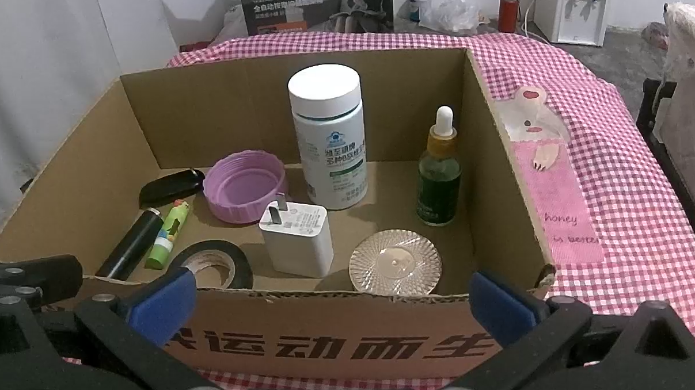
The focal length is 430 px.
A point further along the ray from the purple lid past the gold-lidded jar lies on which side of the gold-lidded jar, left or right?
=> right
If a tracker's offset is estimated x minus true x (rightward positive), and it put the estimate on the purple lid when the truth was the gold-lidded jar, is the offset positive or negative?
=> negative
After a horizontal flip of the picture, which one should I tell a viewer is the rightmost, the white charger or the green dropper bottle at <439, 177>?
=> the white charger
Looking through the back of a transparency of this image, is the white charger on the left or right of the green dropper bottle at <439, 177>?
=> right
